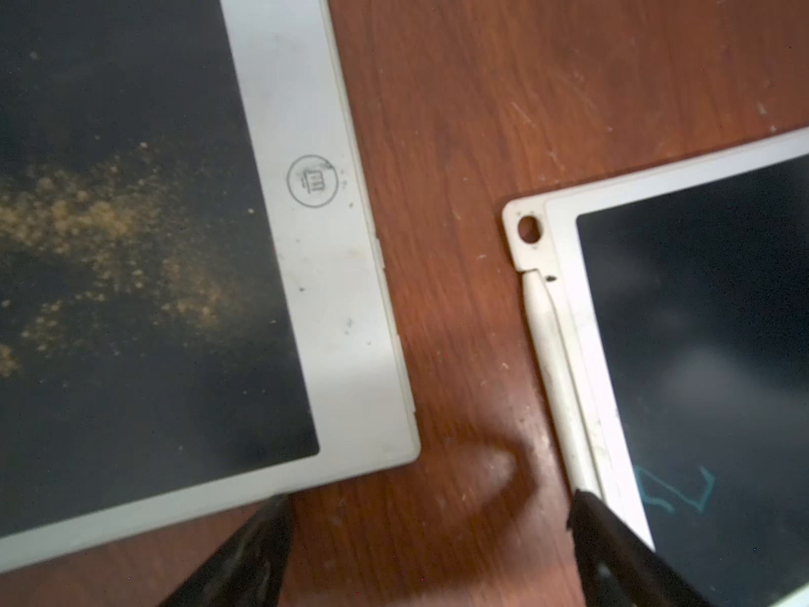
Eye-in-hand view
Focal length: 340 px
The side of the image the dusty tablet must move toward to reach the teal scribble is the right.
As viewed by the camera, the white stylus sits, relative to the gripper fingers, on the right.
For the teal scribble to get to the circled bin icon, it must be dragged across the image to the left.
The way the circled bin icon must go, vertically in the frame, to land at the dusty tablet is down.
